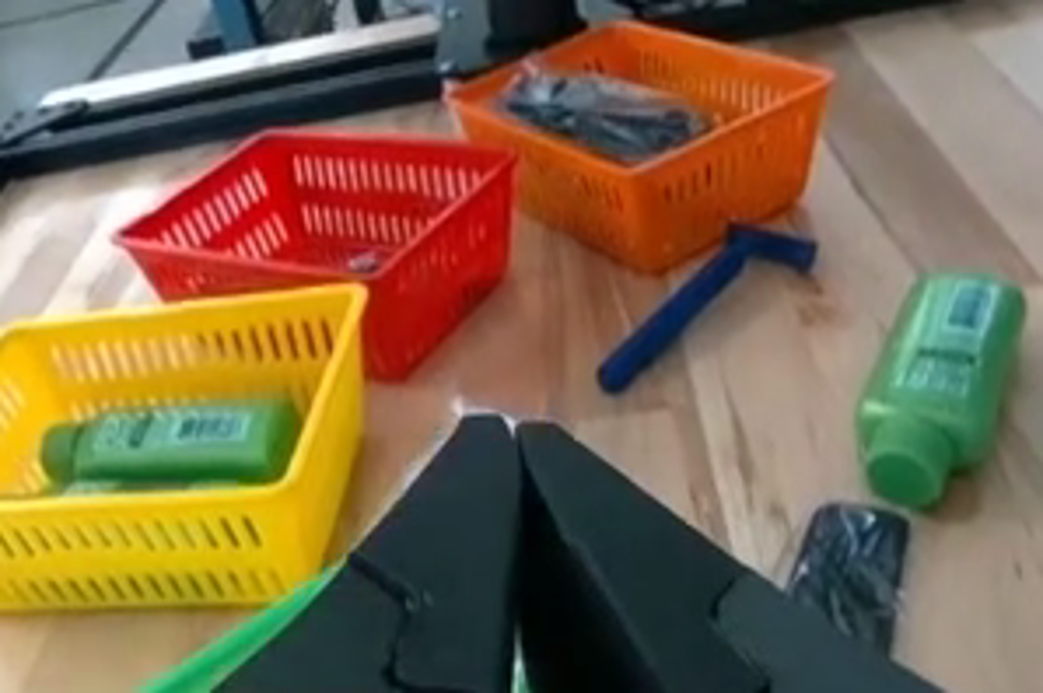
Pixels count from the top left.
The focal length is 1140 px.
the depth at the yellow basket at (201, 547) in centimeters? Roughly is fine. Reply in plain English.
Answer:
I'd estimate 35 cm.
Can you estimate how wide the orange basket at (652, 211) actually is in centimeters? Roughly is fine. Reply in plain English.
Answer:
Approximately 17 cm.
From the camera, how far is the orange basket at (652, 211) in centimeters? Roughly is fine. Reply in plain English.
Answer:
Approximately 46 cm.
